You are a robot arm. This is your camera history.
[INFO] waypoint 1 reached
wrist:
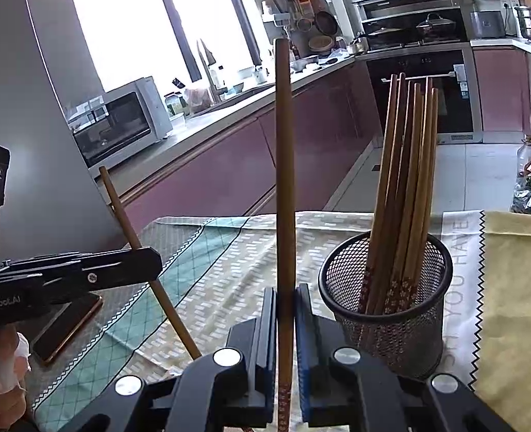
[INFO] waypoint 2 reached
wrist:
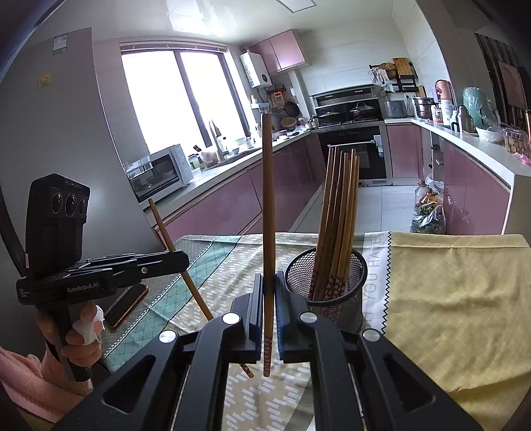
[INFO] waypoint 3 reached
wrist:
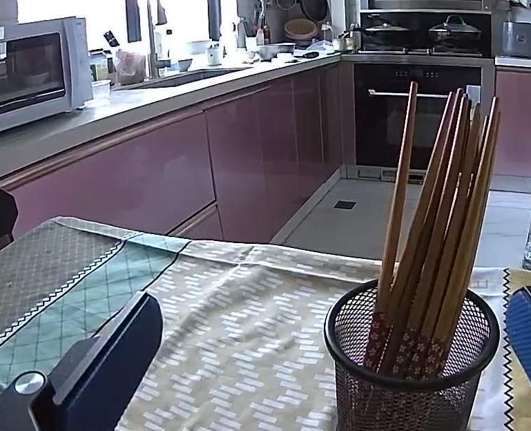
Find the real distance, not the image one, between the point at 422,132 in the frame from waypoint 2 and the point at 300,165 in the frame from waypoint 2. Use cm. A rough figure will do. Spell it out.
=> One hundred thirty centimetres
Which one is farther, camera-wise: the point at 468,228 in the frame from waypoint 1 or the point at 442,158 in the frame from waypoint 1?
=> The point at 442,158 in the frame from waypoint 1
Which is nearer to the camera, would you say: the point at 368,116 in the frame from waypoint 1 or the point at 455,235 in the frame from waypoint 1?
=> The point at 455,235 in the frame from waypoint 1
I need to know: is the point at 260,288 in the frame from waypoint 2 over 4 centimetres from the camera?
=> Yes
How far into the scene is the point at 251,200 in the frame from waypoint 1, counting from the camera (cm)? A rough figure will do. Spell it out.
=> One hundred twenty-three centimetres
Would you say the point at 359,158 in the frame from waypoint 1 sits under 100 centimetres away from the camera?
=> No
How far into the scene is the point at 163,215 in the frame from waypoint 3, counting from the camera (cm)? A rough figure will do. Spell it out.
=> One hundred fourteen centimetres
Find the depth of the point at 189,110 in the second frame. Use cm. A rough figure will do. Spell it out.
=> One hundred fifty-nine centimetres
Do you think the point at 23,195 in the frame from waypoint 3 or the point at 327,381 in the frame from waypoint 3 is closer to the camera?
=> The point at 327,381 in the frame from waypoint 3
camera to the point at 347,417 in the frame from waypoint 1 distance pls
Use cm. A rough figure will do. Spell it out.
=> Seven centimetres
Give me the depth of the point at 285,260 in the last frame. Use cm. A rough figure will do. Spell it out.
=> Forty-three centimetres
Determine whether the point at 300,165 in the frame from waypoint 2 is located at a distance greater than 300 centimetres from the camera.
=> No
